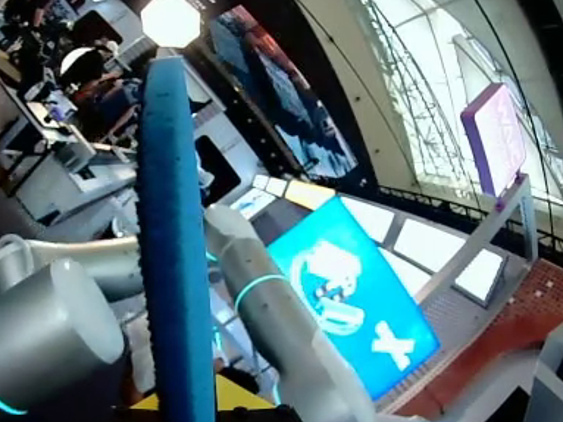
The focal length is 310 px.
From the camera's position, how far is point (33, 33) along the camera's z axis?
173.3 centimetres

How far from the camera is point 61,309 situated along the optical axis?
0.528 feet

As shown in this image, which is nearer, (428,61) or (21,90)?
(21,90)

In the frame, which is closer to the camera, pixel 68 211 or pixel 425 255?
pixel 68 211

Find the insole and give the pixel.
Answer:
(180, 280)

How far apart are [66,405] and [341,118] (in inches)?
254.77

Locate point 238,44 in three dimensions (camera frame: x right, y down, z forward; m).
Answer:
(-0.695, -3.539, 5.900)

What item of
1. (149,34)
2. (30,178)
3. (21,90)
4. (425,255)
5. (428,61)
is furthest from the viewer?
(149,34)

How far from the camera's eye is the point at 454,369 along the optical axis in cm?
180.1

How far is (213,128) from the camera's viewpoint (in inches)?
276.84

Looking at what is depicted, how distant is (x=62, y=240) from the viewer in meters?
2.237

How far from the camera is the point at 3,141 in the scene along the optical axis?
70.55 inches

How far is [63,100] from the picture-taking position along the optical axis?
200.7cm

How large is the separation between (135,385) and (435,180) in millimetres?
5533

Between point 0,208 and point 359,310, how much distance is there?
1636mm

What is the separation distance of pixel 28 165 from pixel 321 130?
5830 millimetres

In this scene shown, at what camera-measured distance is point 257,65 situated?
6.126 metres

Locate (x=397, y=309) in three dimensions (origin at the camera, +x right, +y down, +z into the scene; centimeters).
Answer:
(64.4, 49.2, 153.2)
